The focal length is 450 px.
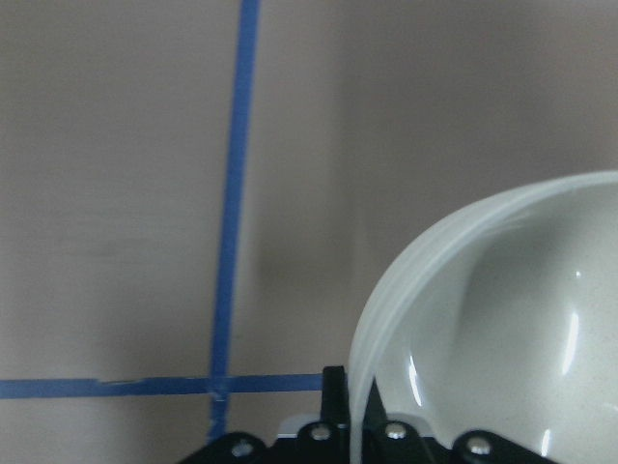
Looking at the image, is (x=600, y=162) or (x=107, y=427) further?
(x=600, y=162)

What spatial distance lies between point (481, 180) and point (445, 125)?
42 mm

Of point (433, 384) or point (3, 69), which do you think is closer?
point (433, 384)

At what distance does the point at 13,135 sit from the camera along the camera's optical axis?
23.5cm

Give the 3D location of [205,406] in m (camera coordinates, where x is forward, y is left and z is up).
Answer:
(0.275, 0.068, -0.107)

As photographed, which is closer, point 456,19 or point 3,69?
point 3,69

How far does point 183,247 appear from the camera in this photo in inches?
10.15

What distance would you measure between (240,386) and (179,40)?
202 millimetres

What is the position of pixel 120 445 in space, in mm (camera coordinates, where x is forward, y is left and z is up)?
(269, 118, -128)

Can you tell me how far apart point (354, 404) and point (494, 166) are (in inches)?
7.91

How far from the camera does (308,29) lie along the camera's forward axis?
0.25 m

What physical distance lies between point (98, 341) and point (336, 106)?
19.1 cm

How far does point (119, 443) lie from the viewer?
0.881 feet

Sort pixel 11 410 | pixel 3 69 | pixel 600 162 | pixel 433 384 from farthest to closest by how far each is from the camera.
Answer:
pixel 600 162, pixel 11 410, pixel 3 69, pixel 433 384

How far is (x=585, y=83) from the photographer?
28.2cm

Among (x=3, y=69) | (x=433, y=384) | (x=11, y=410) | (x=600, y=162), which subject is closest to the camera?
(x=433, y=384)

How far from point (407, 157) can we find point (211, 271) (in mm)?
134

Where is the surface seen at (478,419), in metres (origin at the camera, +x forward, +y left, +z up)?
(0.200, -0.071, -0.083)

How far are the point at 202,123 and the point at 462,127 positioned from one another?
15.3 centimetres

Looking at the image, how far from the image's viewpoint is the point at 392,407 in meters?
0.19

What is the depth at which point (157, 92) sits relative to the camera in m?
0.24

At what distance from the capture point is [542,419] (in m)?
0.20

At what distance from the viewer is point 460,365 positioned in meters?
0.20
